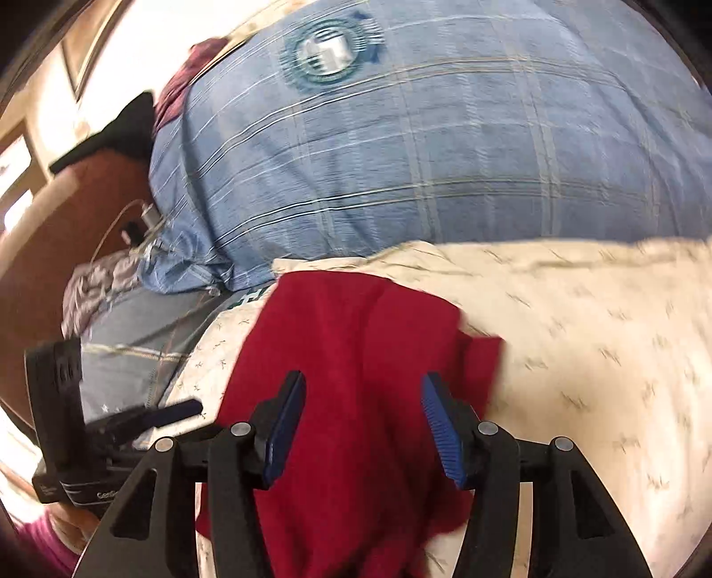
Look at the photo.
Tell me how far into the scene the red garment at 356,356 sits, measured from the camera. A rough figure will do. Write numbers in words.
Nineteen centimetres
The cream sheet at 579,356 closer than point 261,184?
Yes
need distance point 527,134 to the cream sheet at 579,356
A rough figure will do. Write numbers in words.
Twenty-five centimetres
Point 157,226 further away than point 301,317?
Yes
Camera distance of point 257,482? A rough figure will do. Write numbers in words.
Six centimetres
Judging by depth only, is point 465,435 nearer to the viewer than point 256,154?
Yes
Between point 157,226 and the red garment at 356,356, how far is it? A rough figure will do. Write numbers in words.
Sixty-eight centimetres
